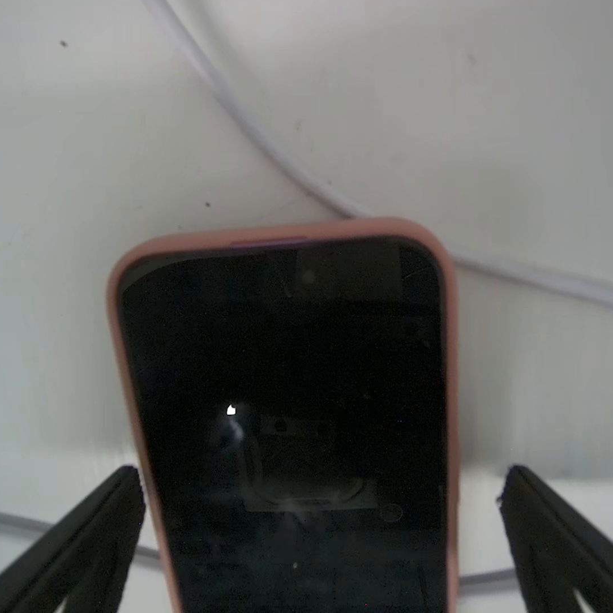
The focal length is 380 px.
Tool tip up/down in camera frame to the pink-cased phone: Up.
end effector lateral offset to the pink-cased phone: Left: 8 millimeters.
